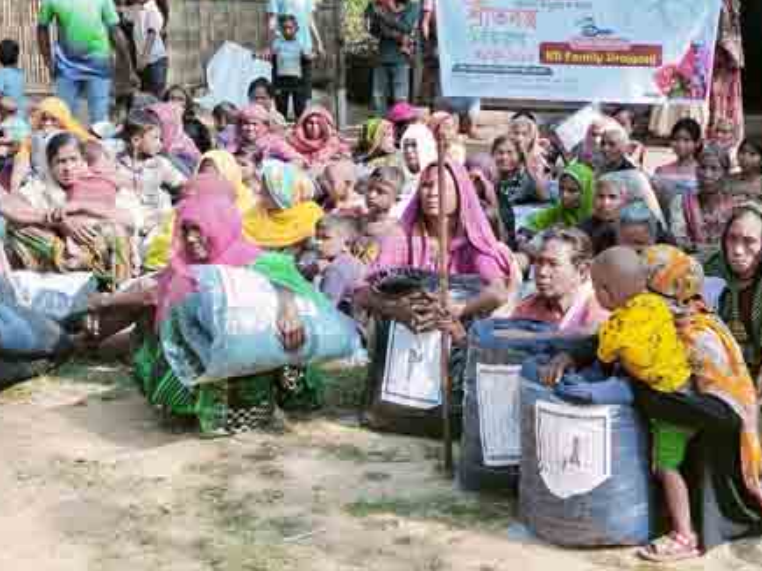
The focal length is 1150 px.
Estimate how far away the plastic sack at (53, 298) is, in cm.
525.8
